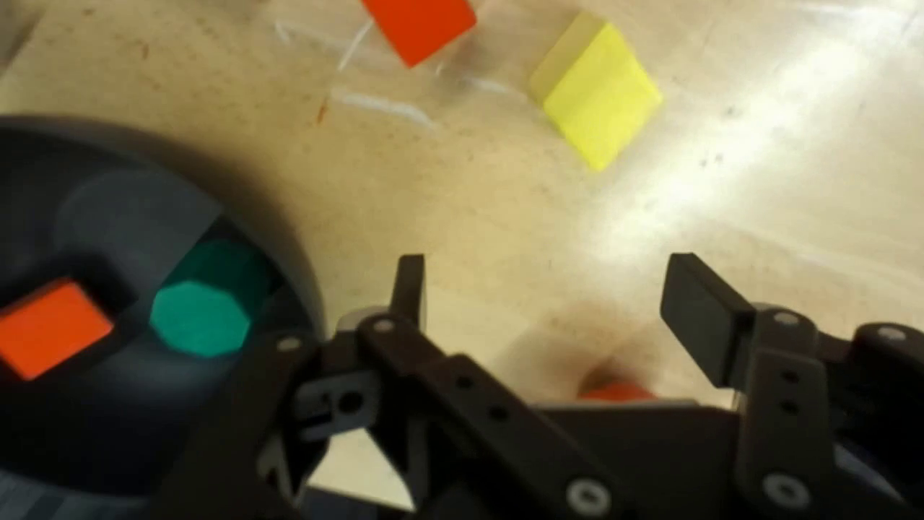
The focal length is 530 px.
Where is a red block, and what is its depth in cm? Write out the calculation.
Location: (53, 328)
Edge pixels: (29, 297), (67, 359)
Span in the image = sqrt((67 - 29)^2 + (359 - 297)^2) = 73 px
True span ≈ 3.1 cm
Depth = focal length * true span / span in the image = 530 * 3.1 / 73 = 22.5 cm
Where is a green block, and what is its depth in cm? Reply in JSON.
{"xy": [206, 313], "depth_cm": 21.1}
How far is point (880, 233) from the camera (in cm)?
24.7
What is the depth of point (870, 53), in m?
0.206
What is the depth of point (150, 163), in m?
0.164
